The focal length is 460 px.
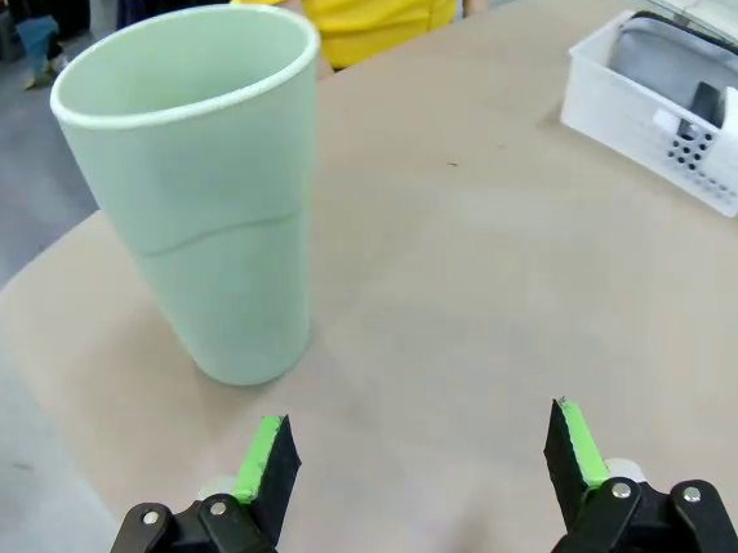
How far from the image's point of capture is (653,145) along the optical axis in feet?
1.156

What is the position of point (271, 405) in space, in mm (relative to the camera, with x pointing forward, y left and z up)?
(219, 48, -63)

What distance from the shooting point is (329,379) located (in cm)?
23.0

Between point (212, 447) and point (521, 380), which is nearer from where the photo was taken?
point (212, 447)

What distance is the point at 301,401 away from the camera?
22.2 centimetres

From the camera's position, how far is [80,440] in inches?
7.83

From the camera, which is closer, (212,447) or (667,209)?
(212,447)

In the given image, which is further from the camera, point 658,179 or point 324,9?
point 324,9

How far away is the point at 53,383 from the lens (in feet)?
0.714

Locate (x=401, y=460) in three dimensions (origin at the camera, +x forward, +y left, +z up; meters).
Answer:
(0.204, -0.015, -0.085)

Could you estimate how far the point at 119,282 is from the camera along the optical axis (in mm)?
265

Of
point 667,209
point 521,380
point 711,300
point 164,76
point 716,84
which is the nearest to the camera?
point 164,76

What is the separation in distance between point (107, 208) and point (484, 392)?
7.46 inches

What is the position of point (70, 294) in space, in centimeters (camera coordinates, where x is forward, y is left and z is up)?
(25.9, 19.3, -1.0)

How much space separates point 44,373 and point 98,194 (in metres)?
0.167

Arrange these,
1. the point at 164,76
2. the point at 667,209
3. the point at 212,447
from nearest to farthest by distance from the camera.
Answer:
the point at 164,76 → the point at 212,447 → the point at 667,209

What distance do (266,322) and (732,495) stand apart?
266 millimetres

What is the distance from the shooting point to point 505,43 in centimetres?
52.2

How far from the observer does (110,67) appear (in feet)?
0.462

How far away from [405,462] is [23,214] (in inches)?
82.92

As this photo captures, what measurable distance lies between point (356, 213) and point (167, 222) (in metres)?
0.190

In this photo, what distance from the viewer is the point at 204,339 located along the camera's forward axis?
0.621ft

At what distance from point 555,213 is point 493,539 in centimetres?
22.9
